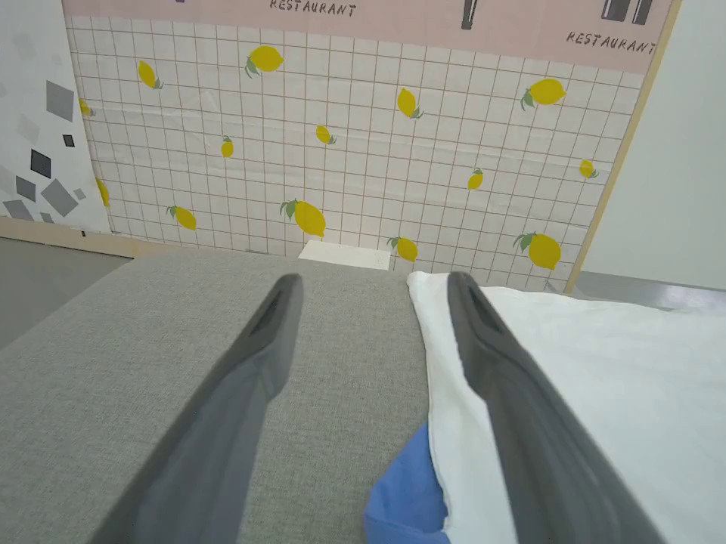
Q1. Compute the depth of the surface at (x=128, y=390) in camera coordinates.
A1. 0.264 m

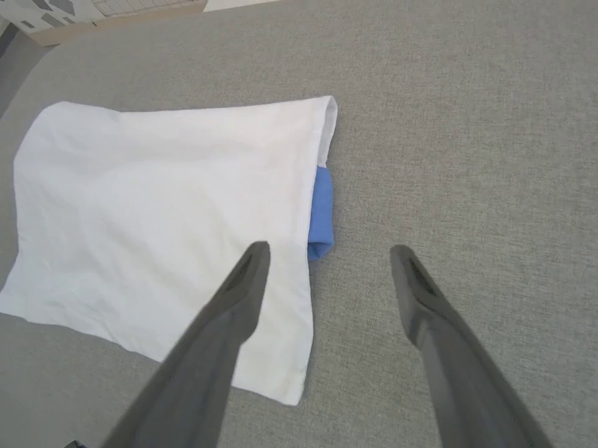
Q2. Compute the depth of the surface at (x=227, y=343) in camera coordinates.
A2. 0.074 m

